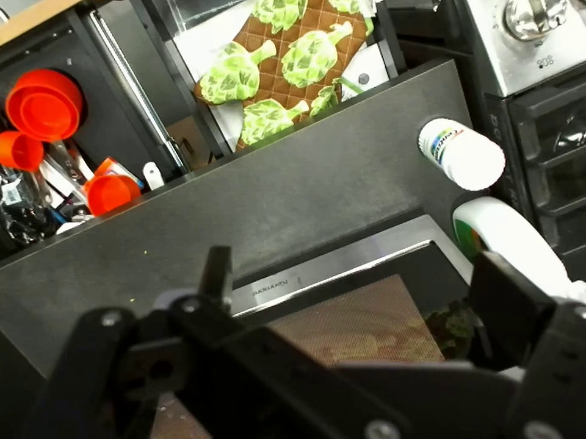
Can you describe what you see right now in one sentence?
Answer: I'm looking down past my gripper at a dark grey counter with a microwave and white bottles on it, beside open drawers holding orange-red measuring cups and a cloth with a green artichoke pattern.
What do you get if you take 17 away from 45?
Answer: 28
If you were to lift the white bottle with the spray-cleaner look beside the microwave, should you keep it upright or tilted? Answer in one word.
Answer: Upright
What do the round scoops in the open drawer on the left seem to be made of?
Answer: They seem to be made of plastic.
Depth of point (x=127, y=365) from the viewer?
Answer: Around 4.0in
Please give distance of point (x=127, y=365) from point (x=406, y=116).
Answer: Around 19.8in
